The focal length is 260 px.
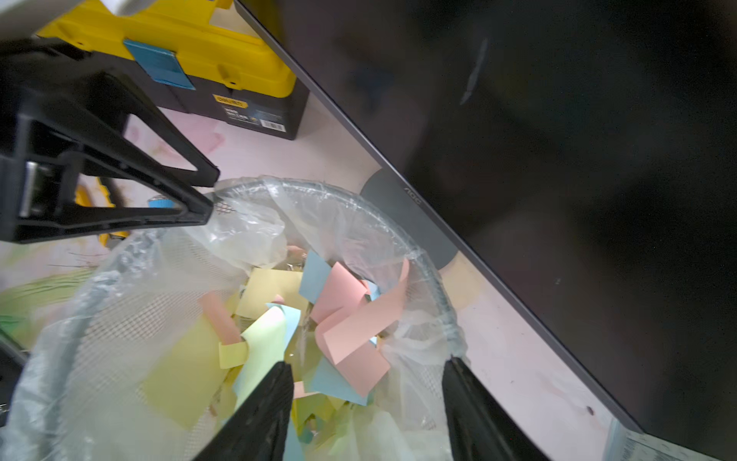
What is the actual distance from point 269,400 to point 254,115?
45.2 centimetres

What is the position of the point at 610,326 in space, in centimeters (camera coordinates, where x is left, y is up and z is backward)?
(-19.0, -7.3, -20.0)

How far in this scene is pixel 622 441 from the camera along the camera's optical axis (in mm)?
432

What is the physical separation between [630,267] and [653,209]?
4.5 centimetres

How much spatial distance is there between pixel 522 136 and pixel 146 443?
311mm

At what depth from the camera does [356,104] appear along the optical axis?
265mm

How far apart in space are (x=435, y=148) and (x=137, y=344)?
0.263 m

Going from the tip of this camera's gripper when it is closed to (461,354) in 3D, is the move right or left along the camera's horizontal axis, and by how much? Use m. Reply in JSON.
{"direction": "right", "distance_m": 0.060}

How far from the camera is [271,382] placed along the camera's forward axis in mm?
79

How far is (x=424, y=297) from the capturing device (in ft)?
0.605

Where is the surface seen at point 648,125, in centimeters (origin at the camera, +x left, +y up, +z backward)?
(-12.8, 4.2, -11.6)

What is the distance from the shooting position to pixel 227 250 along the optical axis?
0.640 ft

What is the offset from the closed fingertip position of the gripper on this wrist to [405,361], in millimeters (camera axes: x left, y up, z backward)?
(-32, -51, -112)

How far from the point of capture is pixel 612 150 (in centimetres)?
13.1

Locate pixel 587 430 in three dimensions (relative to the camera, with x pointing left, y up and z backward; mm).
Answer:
(-354, -303, -408)

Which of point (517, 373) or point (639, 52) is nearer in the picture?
point (639, 52)

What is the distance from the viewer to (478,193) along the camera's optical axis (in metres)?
0.216

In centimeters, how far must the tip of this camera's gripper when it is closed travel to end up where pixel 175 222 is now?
14.1

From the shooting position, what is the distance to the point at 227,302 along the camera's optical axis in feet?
0.911

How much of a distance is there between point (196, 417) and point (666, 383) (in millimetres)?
365

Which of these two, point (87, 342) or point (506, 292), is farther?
point (506, 292)

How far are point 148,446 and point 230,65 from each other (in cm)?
38.1

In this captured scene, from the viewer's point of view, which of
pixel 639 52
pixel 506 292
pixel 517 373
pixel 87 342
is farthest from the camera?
pixel 517 373

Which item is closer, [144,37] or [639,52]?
[639,52]

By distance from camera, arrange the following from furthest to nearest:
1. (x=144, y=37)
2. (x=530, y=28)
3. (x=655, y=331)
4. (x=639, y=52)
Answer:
(x=144, y=37), (x=655, y=331), (x=530, y=28), (x=639, y=52)

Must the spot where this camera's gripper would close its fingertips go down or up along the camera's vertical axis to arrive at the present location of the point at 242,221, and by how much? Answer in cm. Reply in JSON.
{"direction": "up", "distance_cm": 5.3}

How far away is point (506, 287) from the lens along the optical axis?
0.263 m
